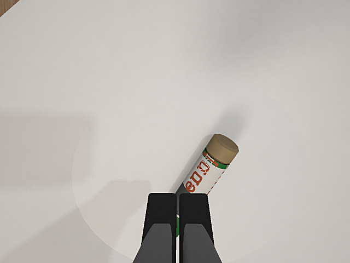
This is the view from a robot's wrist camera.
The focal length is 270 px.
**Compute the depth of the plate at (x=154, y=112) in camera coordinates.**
124 mm

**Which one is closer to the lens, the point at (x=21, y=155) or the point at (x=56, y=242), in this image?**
the point at (x=21, y=155)

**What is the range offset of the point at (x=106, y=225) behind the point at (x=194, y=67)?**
37 mm

